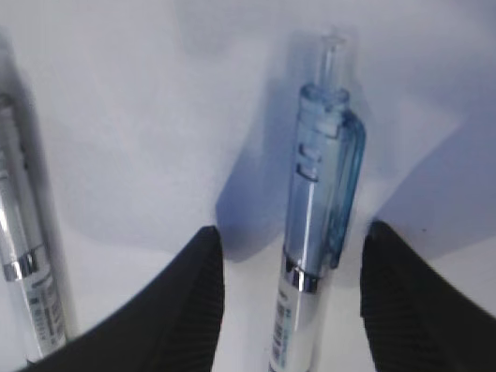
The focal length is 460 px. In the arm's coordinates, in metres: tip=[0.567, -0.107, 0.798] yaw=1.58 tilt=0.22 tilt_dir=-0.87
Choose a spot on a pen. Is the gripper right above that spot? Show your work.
Pen: pixel (330, 133)
Going straight down, the gripper lands at: (289, 237)
Offset right in the picture ≈ 0.009 m
Offset up in the picture ≈ 0.035 m
Picture right, in the arm's axes = (cos(yaw), sin(yaw)) = (cos(1.58), sin(1.58)) = (-0.009, 1.000)
Picture up, in the arm's axes = (-sin(yaw), cos(yaw)) = (-1.000, -0.009)
Move = offset right × picture right + offset up × picture up = 0.009 × (-0.009, 1.000) + 0.035 × (-1.000, -0.009) = (-0.035, 0.009) m
Target = tip + move = (0.567, -0.107) + (-0.035, 0.009) = (0.532, -0.098) m
Length of the move = √((-0.035)² + 0.009²) = 0.036 m
Lined up (within 0.02 m)? 0.036 ≥ 0.02, so no
